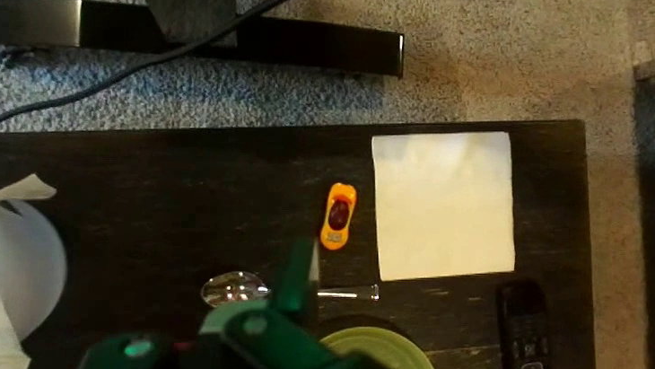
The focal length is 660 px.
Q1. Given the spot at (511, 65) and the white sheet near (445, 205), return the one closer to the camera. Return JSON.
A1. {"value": "white sheet near (445, 205)"}

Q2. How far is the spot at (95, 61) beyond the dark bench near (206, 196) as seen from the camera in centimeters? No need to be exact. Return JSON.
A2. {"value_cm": 40}

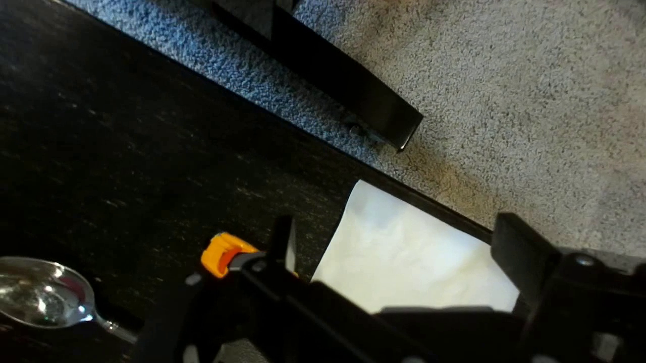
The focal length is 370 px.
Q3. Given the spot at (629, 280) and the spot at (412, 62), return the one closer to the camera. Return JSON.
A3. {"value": "spot at (629, 280)"}

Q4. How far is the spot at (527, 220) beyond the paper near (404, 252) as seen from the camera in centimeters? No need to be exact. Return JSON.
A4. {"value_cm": 47}

